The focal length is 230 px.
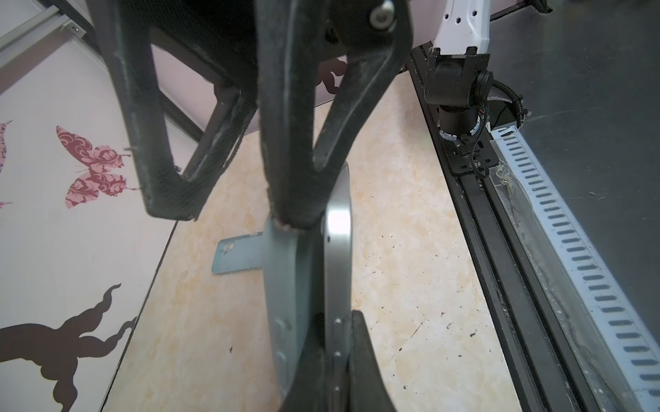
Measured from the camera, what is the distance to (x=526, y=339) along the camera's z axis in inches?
10.46

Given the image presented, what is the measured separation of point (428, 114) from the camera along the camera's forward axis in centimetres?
49.0

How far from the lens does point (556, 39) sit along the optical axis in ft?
1.49

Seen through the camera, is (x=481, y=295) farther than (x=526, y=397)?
Yes

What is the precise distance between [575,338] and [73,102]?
100.3 cm

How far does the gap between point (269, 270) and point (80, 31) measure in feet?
2.89

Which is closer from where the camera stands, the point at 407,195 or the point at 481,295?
the point at 481,295

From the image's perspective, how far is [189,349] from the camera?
437mm

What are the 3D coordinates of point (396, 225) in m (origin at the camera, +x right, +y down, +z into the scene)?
(0.109, 0.047, 0.397)

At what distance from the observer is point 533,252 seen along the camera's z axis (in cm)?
30.2

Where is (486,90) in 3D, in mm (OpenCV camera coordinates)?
(219, -141, 329)

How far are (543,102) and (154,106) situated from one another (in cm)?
54.6

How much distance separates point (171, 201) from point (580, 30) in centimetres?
71.1

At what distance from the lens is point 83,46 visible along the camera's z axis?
1.934 feet

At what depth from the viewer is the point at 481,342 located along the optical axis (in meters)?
0.28

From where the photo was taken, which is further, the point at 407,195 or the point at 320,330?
the point at 407,195

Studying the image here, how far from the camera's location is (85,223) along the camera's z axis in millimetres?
525

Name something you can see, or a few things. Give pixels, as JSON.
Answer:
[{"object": "grey phone case", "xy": [286, 285]}]
